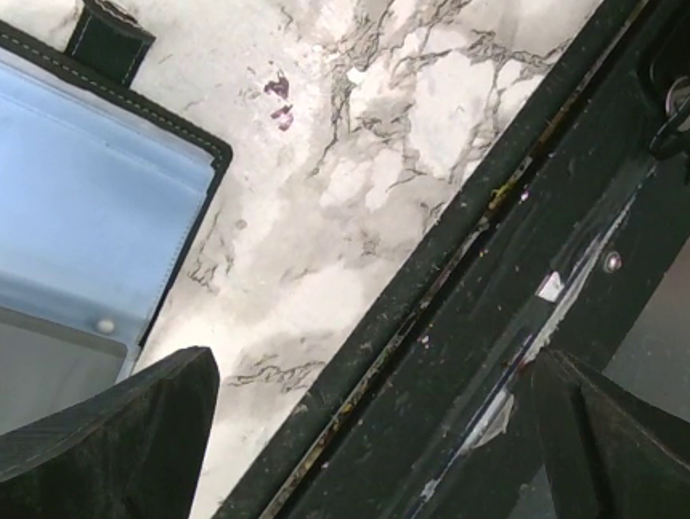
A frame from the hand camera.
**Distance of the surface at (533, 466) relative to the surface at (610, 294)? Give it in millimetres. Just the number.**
108

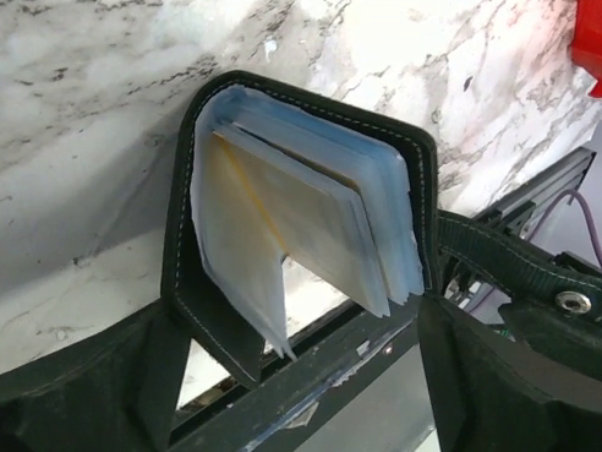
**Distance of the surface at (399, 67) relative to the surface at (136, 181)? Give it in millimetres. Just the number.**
142

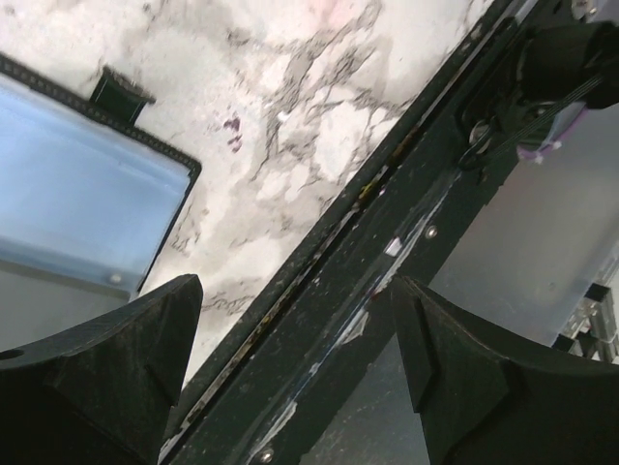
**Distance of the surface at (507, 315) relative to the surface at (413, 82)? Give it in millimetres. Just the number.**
353

